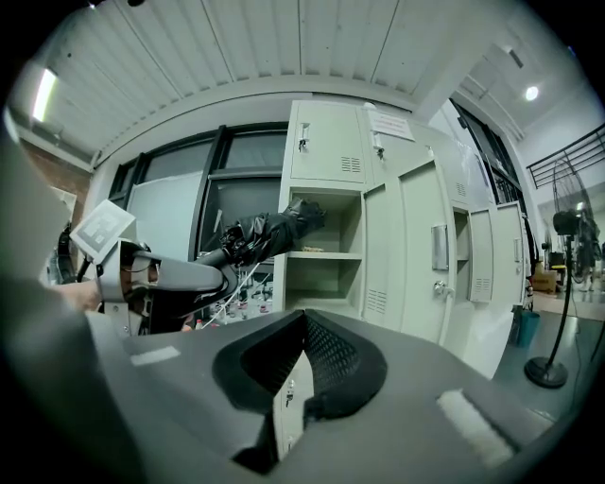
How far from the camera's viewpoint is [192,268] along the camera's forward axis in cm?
12.3

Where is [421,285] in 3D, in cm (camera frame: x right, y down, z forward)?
(25.0, 9.7, 24.8)

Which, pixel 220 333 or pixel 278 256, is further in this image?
pixel 278 256

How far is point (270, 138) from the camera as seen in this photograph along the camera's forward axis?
135.2 cm

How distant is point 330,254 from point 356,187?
0.242 metres

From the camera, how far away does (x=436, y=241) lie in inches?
8.96

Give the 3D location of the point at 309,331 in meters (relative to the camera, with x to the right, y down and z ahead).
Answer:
(0.004, 0.067, 0.094)

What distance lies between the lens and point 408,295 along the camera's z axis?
27.2 cm

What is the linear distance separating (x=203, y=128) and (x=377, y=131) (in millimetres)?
1945

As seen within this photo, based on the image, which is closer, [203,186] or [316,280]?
[316,280]

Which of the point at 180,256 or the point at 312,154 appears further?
the point at 180,256

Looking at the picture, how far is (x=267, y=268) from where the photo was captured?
1.112 m

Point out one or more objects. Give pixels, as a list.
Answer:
- locker (326,227)

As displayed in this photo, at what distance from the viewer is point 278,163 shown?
1.306 meters

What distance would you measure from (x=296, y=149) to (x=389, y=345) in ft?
1.834

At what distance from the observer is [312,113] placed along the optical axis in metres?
0.482

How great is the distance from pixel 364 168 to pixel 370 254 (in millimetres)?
297

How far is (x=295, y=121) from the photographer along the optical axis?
47.9 centimetres
